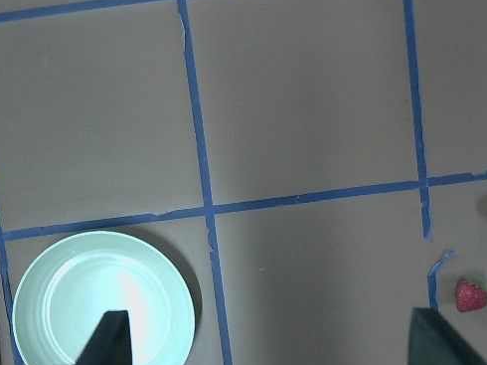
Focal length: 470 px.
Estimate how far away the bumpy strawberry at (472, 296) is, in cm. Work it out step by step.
Physical span: about 3.3 cm
Edges: (472, 279), (472, 310)
Span in the image = 310 - 279 = 31 px
Distance = focal length * physical span / span in the image = 470 * 3.3 / 31 = 50.0 cm
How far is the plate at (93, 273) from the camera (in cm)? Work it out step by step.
Physical span: about 19.7 cm
Edges: (20, 280), (190, 346)
Span in the image = sqrt((190 - 20)^2 + (346 - 280)^2) = 182 px
Distance = focal length * physical span / span in the image = 470 * 19.7 / 182 = 50.9 cm
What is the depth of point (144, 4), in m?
0.498
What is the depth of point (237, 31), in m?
0.500
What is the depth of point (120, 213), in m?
0.517
